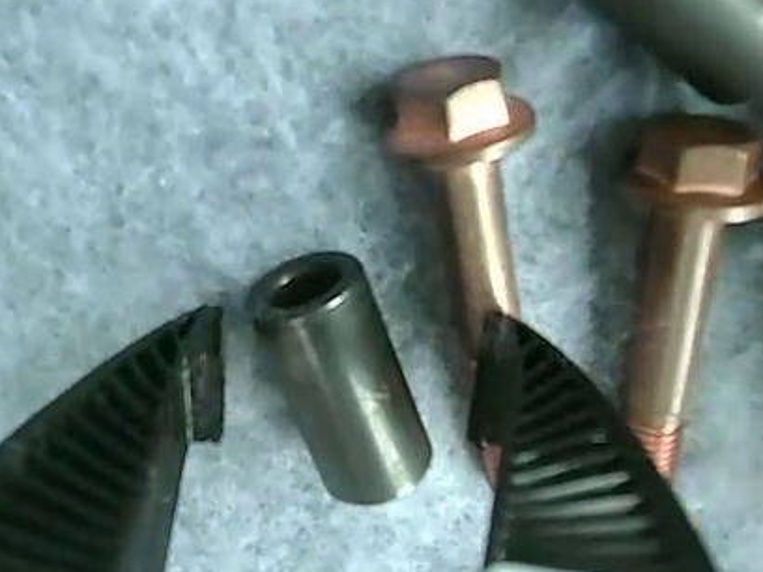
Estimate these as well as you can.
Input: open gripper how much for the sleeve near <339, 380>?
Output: 1.6 cm.
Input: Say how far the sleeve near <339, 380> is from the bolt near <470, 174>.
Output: 3.2 cm.
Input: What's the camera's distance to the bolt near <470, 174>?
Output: 11.0 cm.
